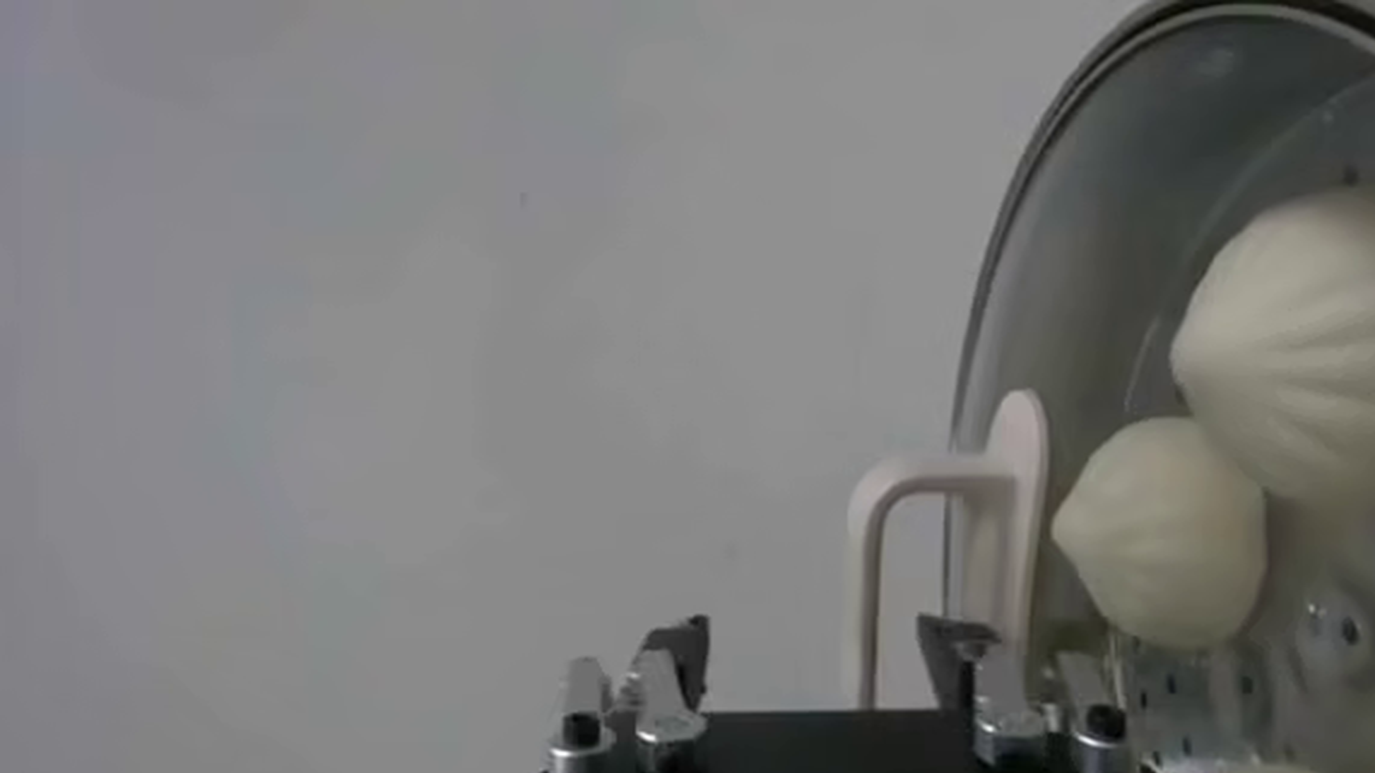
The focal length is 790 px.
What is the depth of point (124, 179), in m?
0.480
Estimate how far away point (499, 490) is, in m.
0.525
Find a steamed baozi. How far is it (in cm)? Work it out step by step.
Position in the image: (1159, 521)
Opposite edges: (1090, 461), (1245, 616)
Size in pixels = √((1245 - 1090)² + (616 - 461)²) = 219 px
Actual size ≈ 6.8 cm
Depth = focal length · actual size / size in pixels = 790 · 6.8 / 219 = 24.5 cm
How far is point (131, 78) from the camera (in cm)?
47.0
